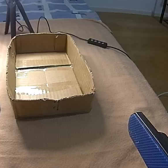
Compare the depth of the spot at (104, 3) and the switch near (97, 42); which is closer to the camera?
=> Closer: the switch near (97, 42)
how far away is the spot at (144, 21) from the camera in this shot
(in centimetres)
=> Maybe 184.7 centimetres.
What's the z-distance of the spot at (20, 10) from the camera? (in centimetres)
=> The camera is 52.6 centimetres from the spot at (20, 10).
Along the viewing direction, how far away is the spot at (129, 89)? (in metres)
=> About 0.458 metres.
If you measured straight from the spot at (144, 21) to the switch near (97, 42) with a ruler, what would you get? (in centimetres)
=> About 149.8 centimetres.
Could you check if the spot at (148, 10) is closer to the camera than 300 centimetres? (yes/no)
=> yes
